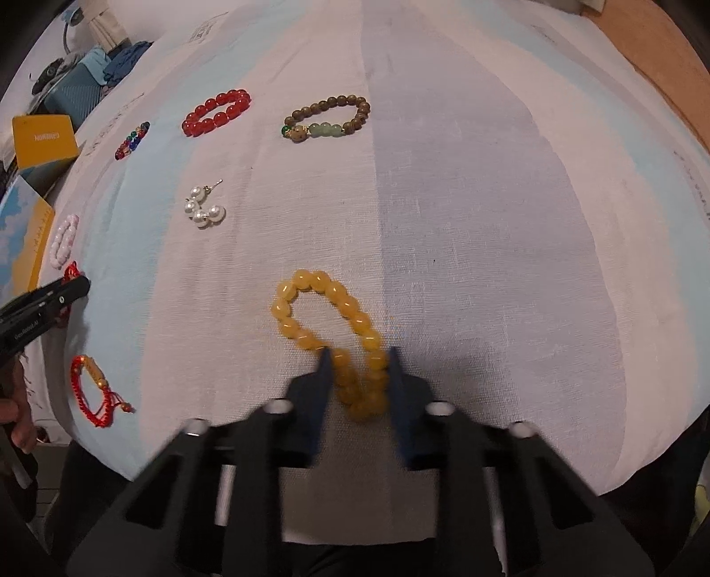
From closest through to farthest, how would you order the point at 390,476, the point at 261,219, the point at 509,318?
the point at 390,476
the point at 509,318
the point at 261,219

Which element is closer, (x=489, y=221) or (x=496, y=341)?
(x=496, y=341)

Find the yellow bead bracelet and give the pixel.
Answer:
[328, 329]

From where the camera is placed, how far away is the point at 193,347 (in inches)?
5.00

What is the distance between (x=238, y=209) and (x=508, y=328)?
0.554 feet

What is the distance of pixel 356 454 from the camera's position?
10.6 cm

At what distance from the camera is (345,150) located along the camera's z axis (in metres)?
0.16

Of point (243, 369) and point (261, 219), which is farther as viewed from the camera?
point (261, 219)

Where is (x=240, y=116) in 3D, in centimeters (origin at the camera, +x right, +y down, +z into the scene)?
(-11.2, -15.8, 19.5)

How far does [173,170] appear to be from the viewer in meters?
0.18

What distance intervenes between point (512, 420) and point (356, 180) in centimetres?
15.6

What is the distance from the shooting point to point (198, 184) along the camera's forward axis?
0.17 metres

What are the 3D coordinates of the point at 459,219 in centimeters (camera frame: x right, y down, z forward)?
(5.4, -3.8, 14.1)

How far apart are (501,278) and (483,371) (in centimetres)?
4.9

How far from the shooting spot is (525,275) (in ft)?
0.42

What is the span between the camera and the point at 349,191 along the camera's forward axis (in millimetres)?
152

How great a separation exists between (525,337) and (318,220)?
125 millimetres

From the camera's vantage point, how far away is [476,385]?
0.370 ft
